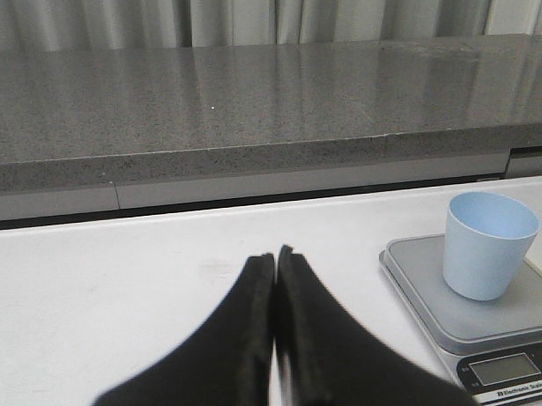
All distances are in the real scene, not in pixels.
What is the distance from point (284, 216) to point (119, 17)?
758 mm

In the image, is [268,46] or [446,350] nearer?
[446,350]

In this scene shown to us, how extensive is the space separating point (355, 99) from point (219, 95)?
23.8cm

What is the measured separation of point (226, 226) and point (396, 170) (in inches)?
10.62

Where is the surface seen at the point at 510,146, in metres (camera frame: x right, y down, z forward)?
(0.361, -0.085, 0.649)

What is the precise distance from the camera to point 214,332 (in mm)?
80

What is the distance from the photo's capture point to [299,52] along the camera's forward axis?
1.05 metres

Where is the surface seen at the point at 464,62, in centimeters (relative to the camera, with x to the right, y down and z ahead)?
(42.8, -31.1, 94.8)

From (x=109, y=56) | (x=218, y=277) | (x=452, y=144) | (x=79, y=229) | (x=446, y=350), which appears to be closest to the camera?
(x=446, y=350)

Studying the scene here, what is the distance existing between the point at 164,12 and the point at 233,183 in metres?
0.66

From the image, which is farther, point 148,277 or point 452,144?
point 452,144

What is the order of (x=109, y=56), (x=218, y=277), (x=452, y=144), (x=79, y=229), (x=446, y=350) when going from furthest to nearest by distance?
(x=109, y=56) > (x=452, y=144) > (x=79, y=229) > (x=218, y=277) > (x=446, y=350)

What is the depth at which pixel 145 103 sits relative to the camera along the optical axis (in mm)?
724

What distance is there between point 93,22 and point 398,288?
987 mm

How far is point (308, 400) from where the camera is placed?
6.4 cm

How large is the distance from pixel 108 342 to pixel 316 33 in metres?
0.98

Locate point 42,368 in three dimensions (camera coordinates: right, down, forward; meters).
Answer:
(-0.203, 0.147, 0.396)

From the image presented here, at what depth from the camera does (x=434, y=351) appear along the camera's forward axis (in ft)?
1.33

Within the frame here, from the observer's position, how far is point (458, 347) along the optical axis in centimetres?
37.7

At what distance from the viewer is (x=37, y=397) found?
14.66 inches

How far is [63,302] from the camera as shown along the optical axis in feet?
1.53

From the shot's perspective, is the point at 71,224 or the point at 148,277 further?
the point at 71,224

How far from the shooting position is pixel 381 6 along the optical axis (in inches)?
44.67
